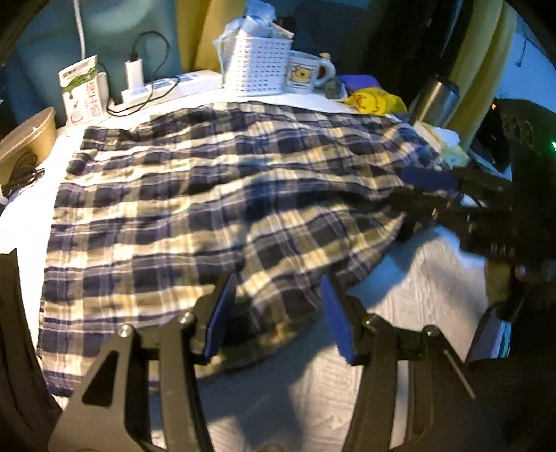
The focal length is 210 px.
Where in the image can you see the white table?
column 399, row 312
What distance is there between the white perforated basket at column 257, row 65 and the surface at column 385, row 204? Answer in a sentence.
The actual distance between the white perforated basket at column 257, row 65 and the surface at column 385, row 204 is close to 0.293 m.
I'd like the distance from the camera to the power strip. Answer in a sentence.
In camera coordinates, the power strip has a depth of 0.255 m.
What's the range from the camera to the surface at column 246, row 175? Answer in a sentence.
Relative to the camera, the surface at column 246, row 175 sits at a depth of 0.183 m.
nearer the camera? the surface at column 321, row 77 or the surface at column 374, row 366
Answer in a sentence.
Between the surface at column 321, row 77 and the surface at column 374, row 366, the one closer to the camera is the surface at column 374, row 366.
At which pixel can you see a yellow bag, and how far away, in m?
column 374, row 100, 0.326 m
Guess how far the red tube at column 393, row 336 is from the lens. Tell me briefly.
The camera can't see the red tube from here.
